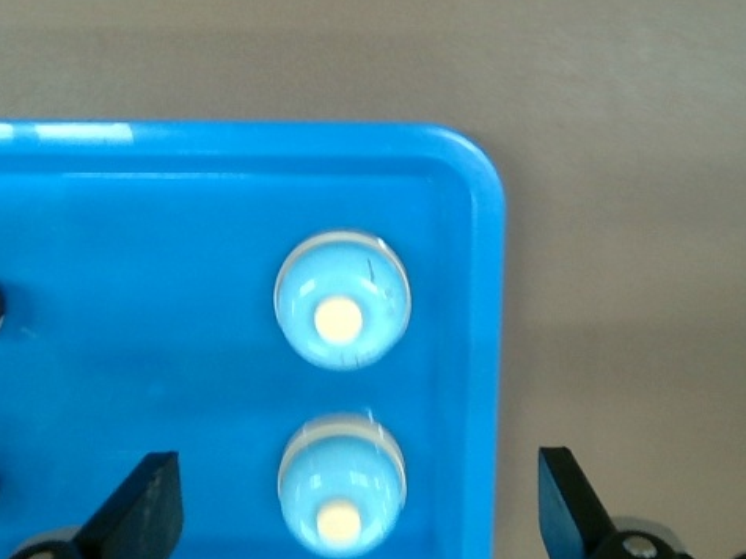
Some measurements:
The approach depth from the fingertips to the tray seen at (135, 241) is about 13 centimeters.
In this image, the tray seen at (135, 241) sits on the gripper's left.
